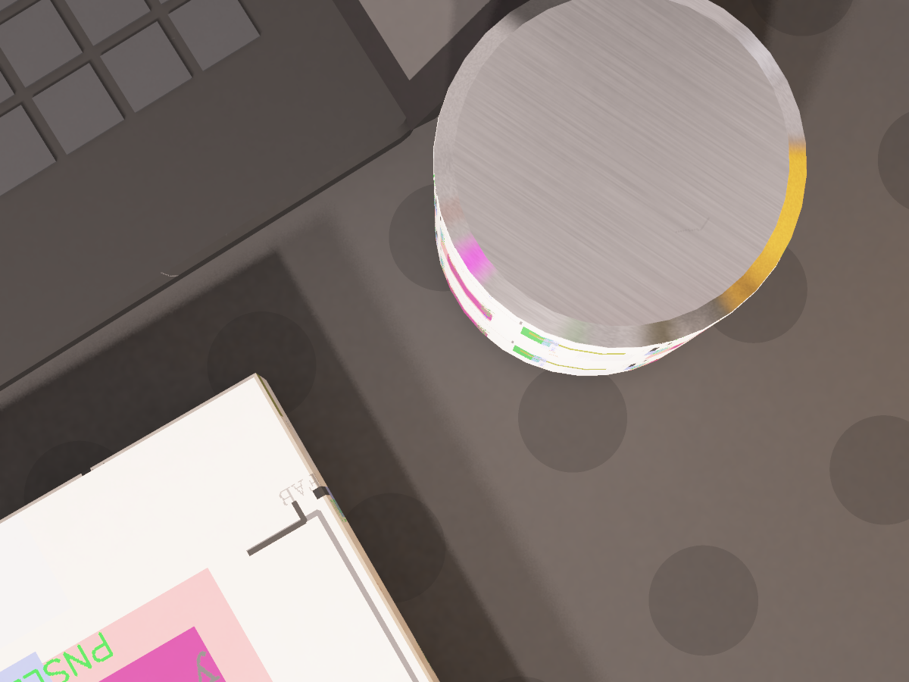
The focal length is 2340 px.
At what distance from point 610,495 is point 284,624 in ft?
0.29

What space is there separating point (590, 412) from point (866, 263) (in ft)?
0.25

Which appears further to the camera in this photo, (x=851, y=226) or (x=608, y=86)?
(x=851, y=226)

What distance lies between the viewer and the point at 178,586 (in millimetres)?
528

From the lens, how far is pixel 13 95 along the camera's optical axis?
1.830 feet

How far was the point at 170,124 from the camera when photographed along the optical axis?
0.56m

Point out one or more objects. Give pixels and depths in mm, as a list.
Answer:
- can (613, 179): 459 mm

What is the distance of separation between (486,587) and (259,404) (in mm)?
76

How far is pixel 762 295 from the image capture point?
568 millimetres

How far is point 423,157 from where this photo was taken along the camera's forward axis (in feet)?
1.87

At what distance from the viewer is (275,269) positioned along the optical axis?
1.862ft

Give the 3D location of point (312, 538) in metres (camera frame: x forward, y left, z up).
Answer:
(0.529, 0.032, -0.045)

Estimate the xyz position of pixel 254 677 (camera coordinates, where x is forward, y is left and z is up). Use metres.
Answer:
(0.527, 0.045, -0.076)

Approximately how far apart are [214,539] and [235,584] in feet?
0.04

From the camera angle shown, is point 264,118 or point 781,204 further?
point 264,118

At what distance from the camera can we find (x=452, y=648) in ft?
1.84

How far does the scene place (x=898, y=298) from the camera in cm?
56.8
